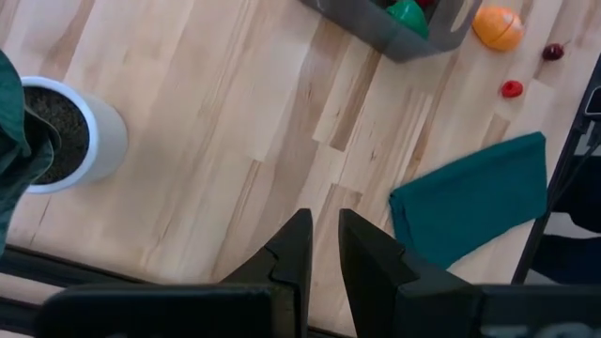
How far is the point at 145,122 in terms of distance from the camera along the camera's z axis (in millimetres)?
328

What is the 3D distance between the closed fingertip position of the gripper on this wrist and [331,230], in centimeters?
27.8

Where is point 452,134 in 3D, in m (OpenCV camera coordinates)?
(0.201, -0.050, 0.406)

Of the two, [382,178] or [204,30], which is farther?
[382,178]

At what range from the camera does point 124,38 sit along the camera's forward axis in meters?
0.318

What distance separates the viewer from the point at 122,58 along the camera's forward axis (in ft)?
1.046

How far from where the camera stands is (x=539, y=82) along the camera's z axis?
16.92 inches

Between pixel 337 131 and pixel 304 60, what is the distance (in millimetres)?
93

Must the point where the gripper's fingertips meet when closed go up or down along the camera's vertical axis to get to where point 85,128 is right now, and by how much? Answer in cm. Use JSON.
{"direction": "up", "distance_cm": 5.6}

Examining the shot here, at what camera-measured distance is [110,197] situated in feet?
1.072

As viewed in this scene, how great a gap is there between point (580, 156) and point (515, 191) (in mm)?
122

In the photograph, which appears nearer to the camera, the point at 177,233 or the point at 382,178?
the point at 177,233

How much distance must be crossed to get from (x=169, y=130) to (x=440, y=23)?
34.9 cm

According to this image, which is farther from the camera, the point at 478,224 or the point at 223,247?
the point at 478,224

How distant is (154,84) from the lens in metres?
0.327

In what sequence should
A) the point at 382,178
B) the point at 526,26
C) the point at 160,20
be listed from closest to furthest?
1. the point at 160,20
2. the point at 382,178
3. the point at 526,26

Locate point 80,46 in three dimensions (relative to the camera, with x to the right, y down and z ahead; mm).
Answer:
(-229, -129, 310)

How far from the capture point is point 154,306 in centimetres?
3.5

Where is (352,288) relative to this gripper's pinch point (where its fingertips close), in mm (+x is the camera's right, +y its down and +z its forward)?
(4, 15, -21)

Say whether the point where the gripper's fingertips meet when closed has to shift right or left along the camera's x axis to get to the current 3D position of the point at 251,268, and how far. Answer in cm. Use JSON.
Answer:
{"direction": "left", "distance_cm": 2.1}

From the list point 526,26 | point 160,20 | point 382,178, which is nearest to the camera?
point 160,20

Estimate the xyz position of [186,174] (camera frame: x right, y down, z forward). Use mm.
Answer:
(-130, 3, 341)

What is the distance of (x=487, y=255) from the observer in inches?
17.04

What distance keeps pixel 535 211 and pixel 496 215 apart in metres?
0.066

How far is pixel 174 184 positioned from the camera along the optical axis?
13.36 inches

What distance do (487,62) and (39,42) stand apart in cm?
52.7

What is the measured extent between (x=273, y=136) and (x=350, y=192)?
0.389 ft
